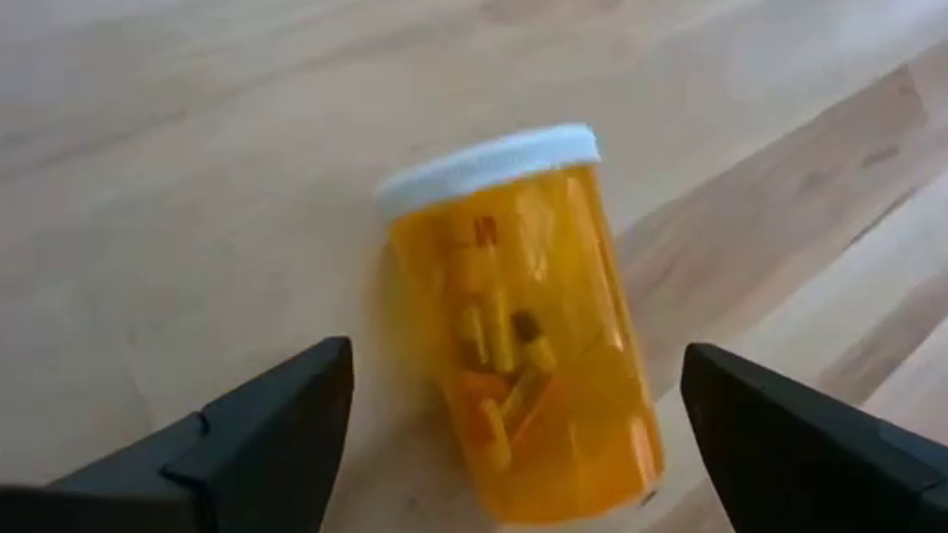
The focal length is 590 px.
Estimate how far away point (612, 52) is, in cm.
16.7
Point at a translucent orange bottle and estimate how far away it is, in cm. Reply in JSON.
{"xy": [495, 210], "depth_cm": 10.1}
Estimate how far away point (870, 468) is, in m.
0.064
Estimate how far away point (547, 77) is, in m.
0.156
